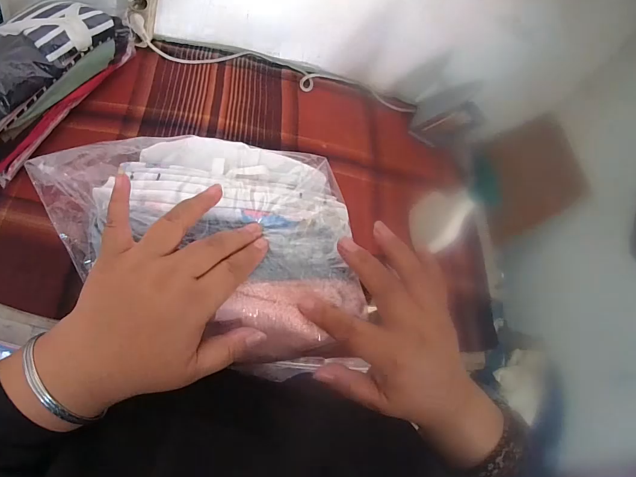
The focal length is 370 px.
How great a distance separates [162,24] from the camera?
0.658 metres

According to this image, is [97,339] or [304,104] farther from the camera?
[304,104]

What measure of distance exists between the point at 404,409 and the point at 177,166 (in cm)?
26.7

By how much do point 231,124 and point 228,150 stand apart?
1.234 feet

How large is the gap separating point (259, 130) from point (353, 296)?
49.1cm

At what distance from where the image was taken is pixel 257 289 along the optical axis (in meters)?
0.260

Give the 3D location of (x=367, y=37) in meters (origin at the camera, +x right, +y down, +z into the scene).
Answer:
(0.126, -0.444, 0.738)

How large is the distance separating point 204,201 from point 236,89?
1.764ft

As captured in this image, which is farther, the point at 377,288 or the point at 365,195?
the point at 365,195

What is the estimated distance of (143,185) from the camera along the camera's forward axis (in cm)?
26.1

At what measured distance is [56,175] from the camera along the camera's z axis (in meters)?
0.188

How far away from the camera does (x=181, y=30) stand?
2.215 ft

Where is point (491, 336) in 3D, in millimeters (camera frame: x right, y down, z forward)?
(378, 201, 711)

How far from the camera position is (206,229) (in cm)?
26.3

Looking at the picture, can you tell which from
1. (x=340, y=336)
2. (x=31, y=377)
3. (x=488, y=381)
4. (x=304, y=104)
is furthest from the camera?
(x=304, y=104)

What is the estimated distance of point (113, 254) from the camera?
0.665 ft

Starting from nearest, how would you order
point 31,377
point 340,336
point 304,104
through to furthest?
point 31,377, point 340,336, point 304,104

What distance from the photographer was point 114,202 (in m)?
0.206

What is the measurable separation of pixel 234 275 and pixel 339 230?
98 millimetres

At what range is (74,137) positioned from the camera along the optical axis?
510 millimetres

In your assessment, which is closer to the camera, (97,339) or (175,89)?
(97,339)

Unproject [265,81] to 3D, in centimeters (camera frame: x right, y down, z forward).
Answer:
(-10.2, -33.6, 73.4)

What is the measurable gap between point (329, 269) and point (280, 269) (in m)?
0.037
